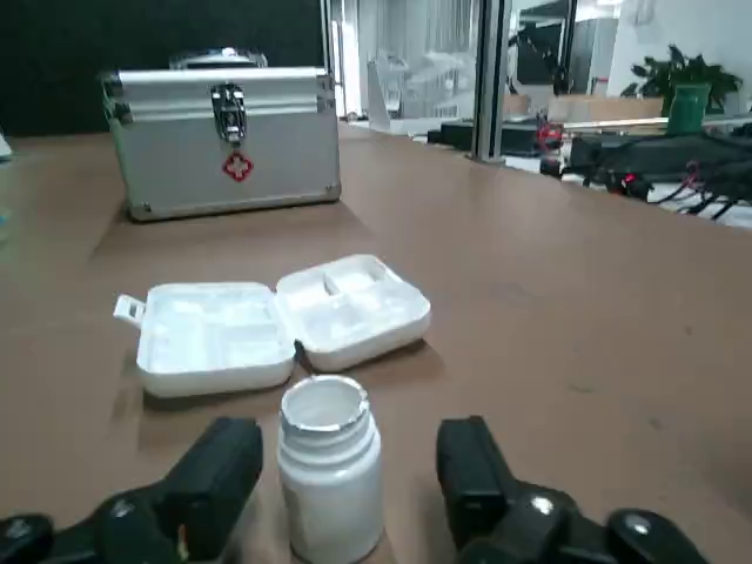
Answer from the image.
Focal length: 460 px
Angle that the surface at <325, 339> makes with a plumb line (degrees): 84
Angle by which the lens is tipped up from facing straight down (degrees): 66
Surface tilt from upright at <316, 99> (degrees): 3
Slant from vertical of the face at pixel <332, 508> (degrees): 3
